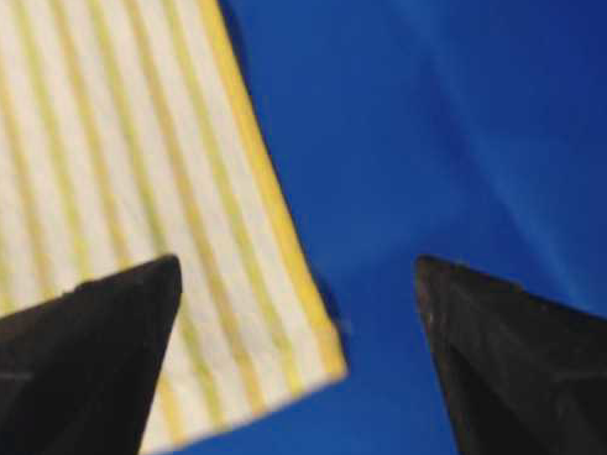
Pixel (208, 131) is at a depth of 296 millimetres.
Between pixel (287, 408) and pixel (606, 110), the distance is 163 millimetres.
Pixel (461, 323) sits 127 millimetres from the camera.
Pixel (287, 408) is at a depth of 260 millimetres.
